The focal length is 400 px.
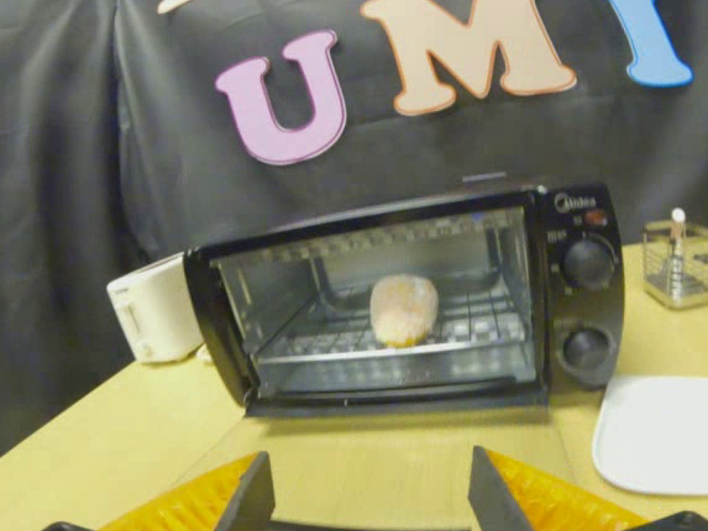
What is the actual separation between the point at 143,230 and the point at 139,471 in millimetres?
780

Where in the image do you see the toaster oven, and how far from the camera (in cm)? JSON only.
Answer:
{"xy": [429, 296], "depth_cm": 32.6}

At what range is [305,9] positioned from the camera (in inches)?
26.86

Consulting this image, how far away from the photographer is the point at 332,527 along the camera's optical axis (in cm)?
20.2

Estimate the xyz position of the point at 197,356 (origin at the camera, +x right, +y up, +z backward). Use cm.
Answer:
(-25.1, -16.0, -59.5)

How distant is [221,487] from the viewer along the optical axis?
0.11 m

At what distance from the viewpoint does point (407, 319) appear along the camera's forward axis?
30.9cm

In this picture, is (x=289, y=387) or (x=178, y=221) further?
(x=178, y=221)

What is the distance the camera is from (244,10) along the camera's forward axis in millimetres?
723

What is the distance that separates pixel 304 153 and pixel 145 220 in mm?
468

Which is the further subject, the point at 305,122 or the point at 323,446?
the point at 305,122

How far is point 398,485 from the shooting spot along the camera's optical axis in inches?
9.76

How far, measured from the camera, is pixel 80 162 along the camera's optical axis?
0.80m

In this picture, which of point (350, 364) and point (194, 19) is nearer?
point (350, 364)

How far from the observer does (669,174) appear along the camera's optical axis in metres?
0.58

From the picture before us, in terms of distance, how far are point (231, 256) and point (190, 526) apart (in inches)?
10.29

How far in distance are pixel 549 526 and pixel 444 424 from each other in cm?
24.9

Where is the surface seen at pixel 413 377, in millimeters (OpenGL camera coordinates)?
(51, -111, -338)
